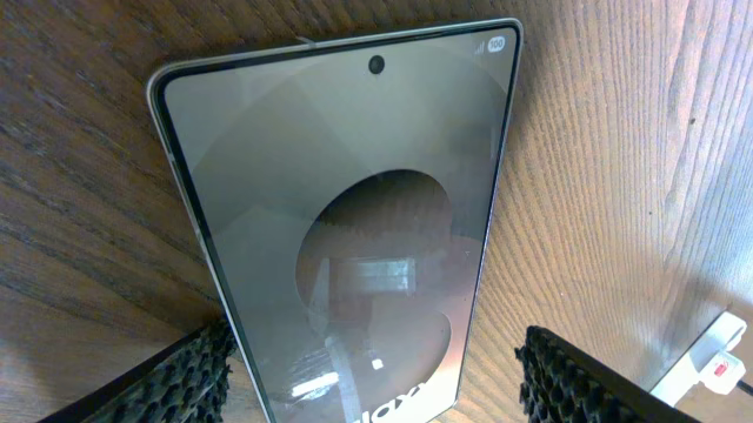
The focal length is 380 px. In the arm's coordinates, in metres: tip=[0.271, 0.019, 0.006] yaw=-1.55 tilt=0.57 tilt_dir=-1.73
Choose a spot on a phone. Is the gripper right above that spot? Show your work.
Phone: pixel (333, 136)
Spot straight below the gripper: (349, 310)
Offset right in the picture: about -0.002 m
Offset up in the picture: about 0.050 m
Picture right, in the arm's axes = (cos(yaw), sin(yaw)) = (cos(-1.55), sin(-1.55)) = (0.021, -1.000)
Picture up, in the arm's axes = (-sin(yaw), cos(yaw)) = (1.000, 0.021)
Move = offset right * picture right + offset up * picture up = -0.002 * (0.021, -1.000) + 0.050 * (1.000, 0.021) = (0.050, 0.003) m
New position = tip + move = (0.271, 0.019) + (0.050, 0.003) = (0.321, 0.022) m
Length of the move = sqrt(0.050^2 + 0.003^2) = 0.050 m
Lined up (within 0.02 m)? 0.050 >= 0.02, so no
